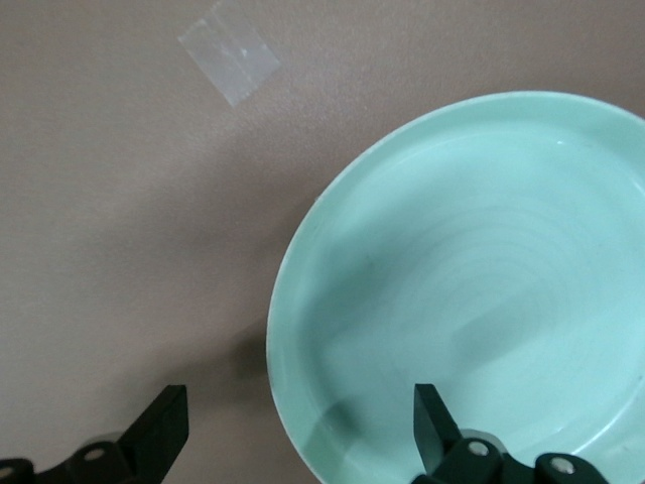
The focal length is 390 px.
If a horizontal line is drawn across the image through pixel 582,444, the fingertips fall above it.
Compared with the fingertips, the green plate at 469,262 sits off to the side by 2.6 inches to the right.
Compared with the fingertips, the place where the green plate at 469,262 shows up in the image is higher.
